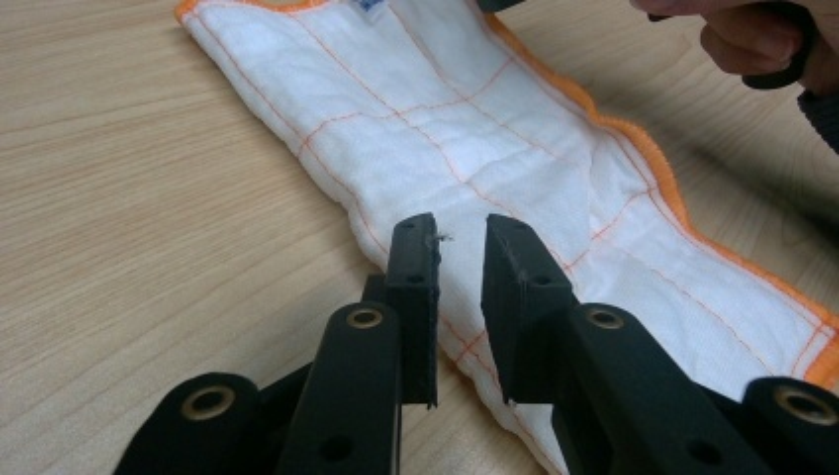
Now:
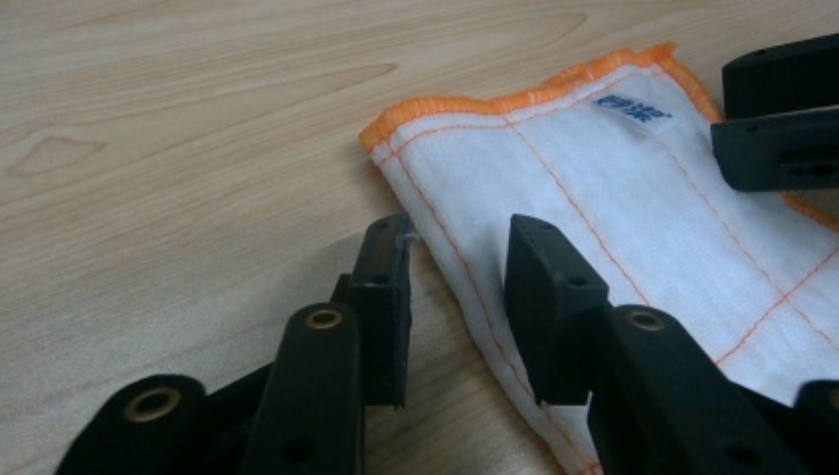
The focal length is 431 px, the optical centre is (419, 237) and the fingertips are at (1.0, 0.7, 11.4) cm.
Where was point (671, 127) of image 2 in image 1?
[387, 14]
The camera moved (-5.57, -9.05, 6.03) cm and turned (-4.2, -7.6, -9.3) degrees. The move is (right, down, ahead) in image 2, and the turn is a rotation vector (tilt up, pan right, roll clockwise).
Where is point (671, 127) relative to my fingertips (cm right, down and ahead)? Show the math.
In image 1: (387, 14)
Lens distortion: small
With the camera's turn undone = (387, 14) rotated by (4.2, 7.6, 9.3) degrees = (485, -26)
Disparity in x = 485 - 671 = -186 px
Pixels from centre = 485 - 419 = 66 px
Depth = (focal length * move right - pixels from centre * move ahead) / disparity = (431 * (-5.57) - 66 * 6.03) / (-186) = (-2400.67 - 397.98) / (-186) = -2798.65 / (-186) = 15.0 cm
Right of the camera = (x - centre x) * depth / focal length = (671 - 419) * 15.0 / 431 = 8.8 cm
Down from the camera = (y - centre y) * depth / focal length = (127 - 237) * 15.0 / 431 = -3.8 cm
From the fingertips = (right, down, depth) - fingertips = (8.8, -3.8, 15.0) - (1.0, 0.7, 11.4) = (7.8, -4.5, 3.6) cm
Is that point where the fingertips would close? no
